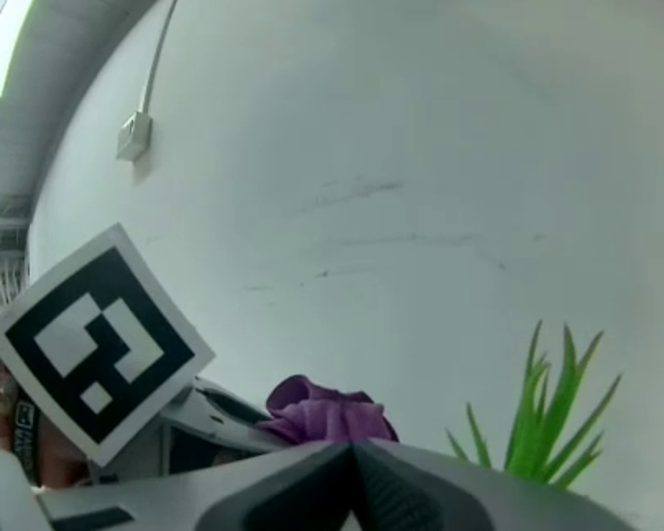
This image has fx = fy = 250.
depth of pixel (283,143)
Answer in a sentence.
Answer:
Pixel (283,143) appears at a camera distance of 33.2 centimeters.
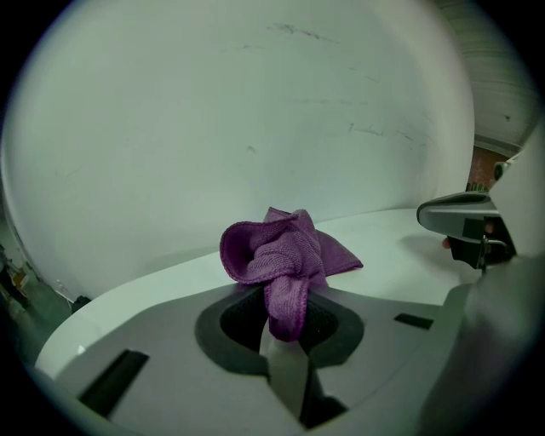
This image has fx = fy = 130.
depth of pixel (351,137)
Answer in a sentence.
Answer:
Pixel (351,137) appears at a camera distance of 16.8 centimeters.
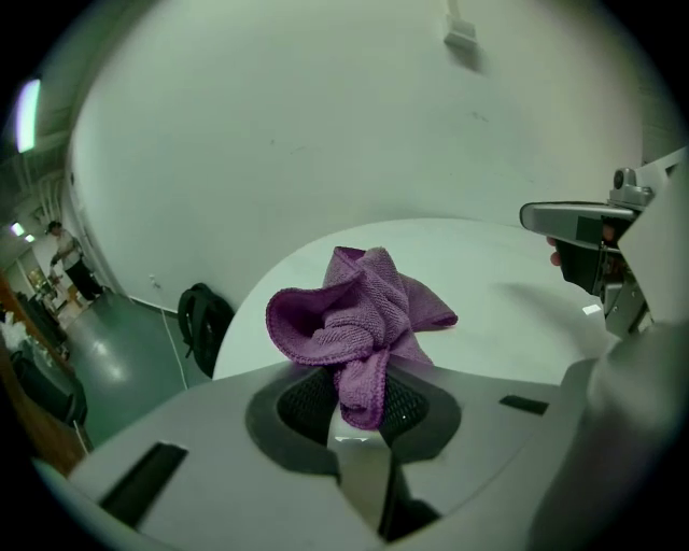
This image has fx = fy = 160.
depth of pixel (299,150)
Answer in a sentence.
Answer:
Pixel (299,150) appears at a camera distance of 37.2 centimeters.
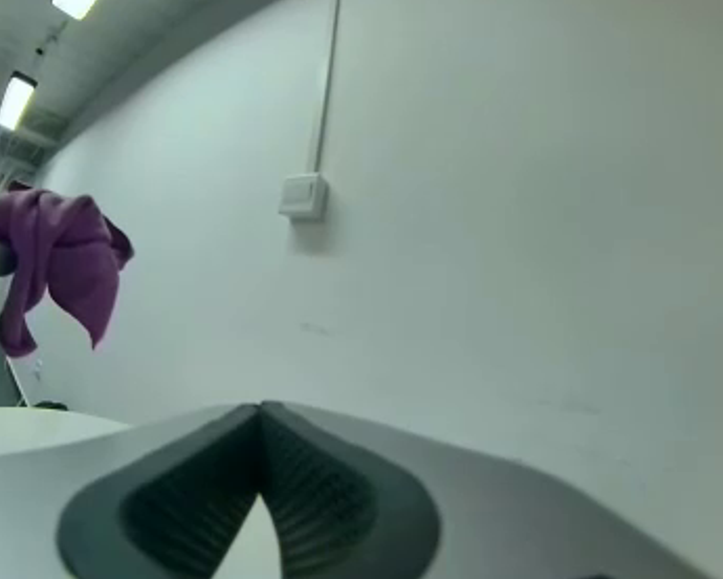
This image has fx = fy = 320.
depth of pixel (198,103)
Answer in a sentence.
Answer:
Pixel (198,103) appears at a camera distance of 93.4 centimeters.
